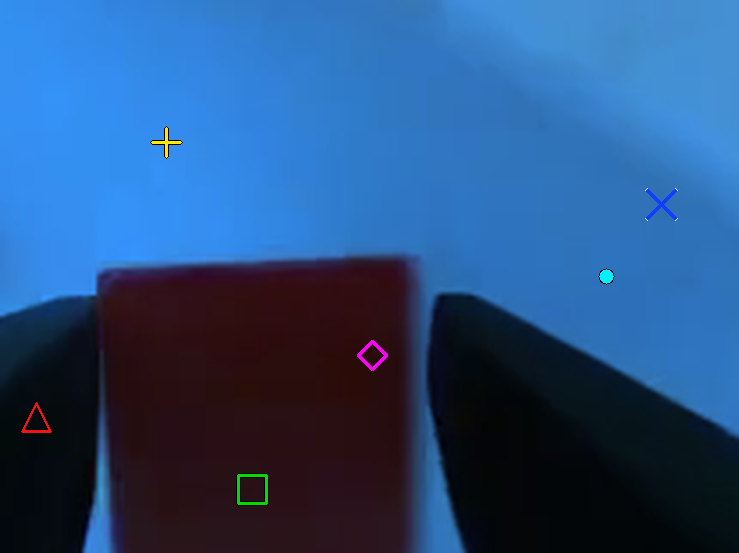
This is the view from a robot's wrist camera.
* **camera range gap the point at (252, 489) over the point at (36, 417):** 21 millimetres
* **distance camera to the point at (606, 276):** 203 millimetres
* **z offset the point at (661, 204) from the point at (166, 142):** 28 millimetres
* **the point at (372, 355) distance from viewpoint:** 101 millimetres
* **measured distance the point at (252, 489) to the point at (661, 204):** 124 millimetres
